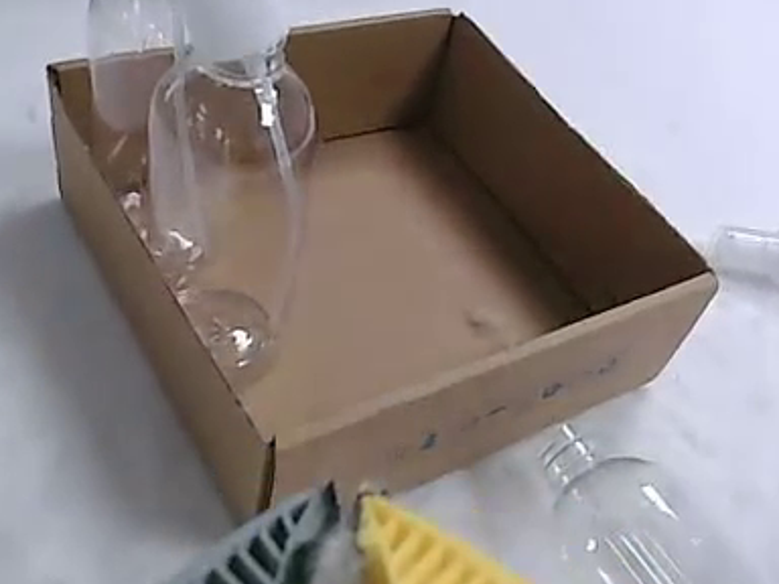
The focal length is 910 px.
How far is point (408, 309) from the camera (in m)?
0.336
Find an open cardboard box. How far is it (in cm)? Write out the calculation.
Location: (629, 262)
Endpoints: (292, 33), (489, 453)
Span in the image = sqrt((489 - 292)**2 + (453 - 33)**2) = 464 px
Real span ~ 16.9 cm
Depth = focal length * real span / span in the image = 910 * 16.9 / 464 = 33.1 cm
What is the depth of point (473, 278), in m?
0.353
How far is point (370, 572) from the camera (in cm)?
11.6
